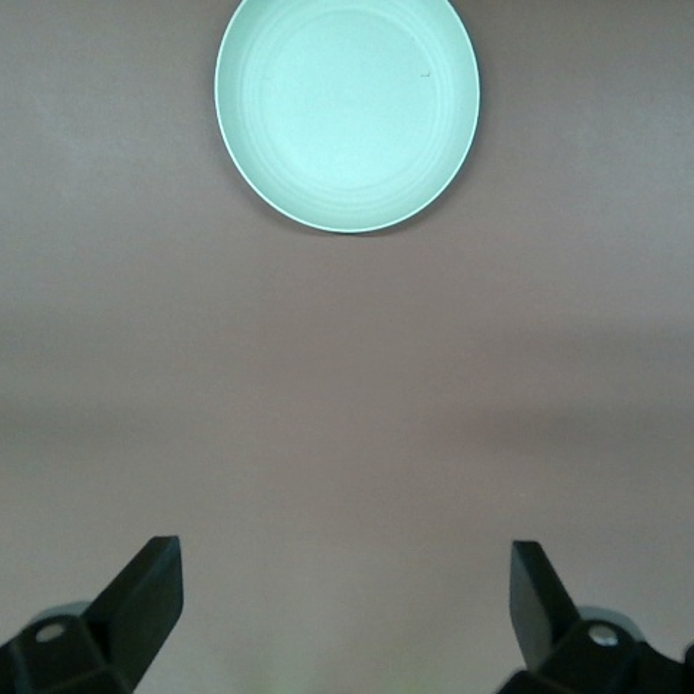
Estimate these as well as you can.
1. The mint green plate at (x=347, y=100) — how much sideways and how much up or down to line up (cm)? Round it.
left: 2 / up: 24
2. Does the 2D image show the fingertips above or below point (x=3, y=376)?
below
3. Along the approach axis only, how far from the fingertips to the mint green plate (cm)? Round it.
36
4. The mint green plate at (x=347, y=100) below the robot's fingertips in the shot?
no
